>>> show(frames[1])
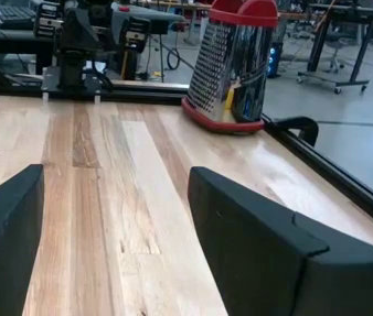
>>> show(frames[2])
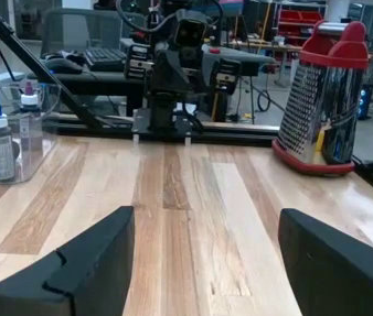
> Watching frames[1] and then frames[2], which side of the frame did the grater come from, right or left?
left
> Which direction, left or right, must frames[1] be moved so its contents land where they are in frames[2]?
right
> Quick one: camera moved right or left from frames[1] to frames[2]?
left
